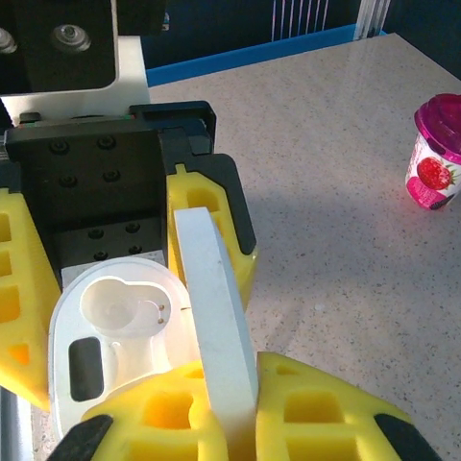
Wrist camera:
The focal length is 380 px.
Which vertical line of a 3x3 composition grid lies closer to the open charging case at x=110, y=336: right or left?
=> Left
In a vertically flipped version of this photo, is the open charging case at x=110, y=336 on the left or right?
=> Left
